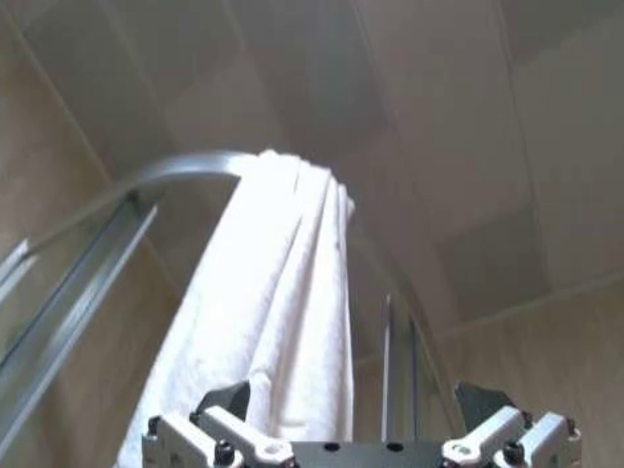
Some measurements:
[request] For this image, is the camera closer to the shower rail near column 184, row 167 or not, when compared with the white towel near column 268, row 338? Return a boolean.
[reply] False
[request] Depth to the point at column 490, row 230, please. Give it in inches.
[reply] The camera is 50.3 inches from the point at column 490, row 230.
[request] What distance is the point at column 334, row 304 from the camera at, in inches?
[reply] Roughly 23.8 inches from the viewpoint.
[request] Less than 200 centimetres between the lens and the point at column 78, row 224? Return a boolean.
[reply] True
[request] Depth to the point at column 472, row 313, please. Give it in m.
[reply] Maybe 1.418 metres.
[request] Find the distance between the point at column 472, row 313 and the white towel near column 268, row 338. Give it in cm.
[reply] Roughly 110.5 centimetres.
